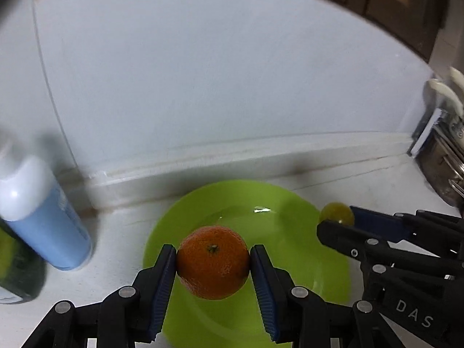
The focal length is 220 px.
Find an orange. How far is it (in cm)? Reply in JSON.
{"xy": [213, 262], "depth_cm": 9.9}
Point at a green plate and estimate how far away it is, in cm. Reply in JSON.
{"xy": [306, 223], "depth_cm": 25.1}
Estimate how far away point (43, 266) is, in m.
0.194
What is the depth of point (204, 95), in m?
0.206
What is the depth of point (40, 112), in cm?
15.3
